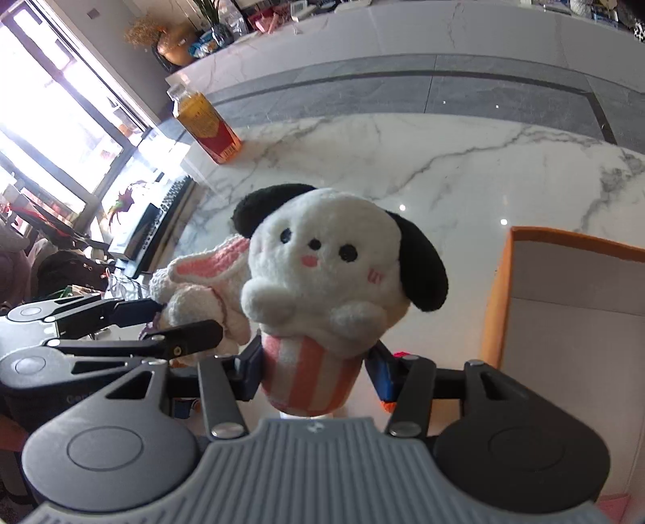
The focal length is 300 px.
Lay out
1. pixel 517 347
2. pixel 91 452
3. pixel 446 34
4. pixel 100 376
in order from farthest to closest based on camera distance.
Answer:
pixel 446 34 → pixel 517 347 → pixel 100 376 → pixel 91 452

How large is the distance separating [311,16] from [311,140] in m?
1.39

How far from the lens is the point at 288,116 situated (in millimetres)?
1304

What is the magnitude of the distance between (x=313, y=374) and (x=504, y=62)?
160.5cm

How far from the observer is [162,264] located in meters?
0.47

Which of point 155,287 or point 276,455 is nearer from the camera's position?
point 276,455

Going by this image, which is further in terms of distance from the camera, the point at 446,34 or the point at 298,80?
the point at 298,80

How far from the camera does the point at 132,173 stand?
1890 mm

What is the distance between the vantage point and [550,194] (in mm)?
269

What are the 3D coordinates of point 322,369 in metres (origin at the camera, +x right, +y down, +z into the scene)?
(0.002, 0.032, 0.096)

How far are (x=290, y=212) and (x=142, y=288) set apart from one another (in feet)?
1.58

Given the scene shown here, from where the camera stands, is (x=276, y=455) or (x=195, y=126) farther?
(x=195, y=126)

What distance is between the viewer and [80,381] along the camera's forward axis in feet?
0.27

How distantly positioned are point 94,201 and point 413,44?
247.7 cm

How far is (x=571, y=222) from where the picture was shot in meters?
0.24

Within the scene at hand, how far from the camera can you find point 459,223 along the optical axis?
11.92 inches

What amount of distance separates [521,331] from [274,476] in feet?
0.88

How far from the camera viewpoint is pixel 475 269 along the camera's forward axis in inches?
10.82

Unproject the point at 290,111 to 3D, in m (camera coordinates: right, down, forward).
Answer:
(-0.131, -0.781, 1.322)

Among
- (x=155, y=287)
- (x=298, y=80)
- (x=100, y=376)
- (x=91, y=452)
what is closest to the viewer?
(x=91, y=452)

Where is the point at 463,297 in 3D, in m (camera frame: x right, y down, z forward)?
(0.141, 0.025, 0.268)

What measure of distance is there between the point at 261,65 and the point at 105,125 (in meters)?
1.48

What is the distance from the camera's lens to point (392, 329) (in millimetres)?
283
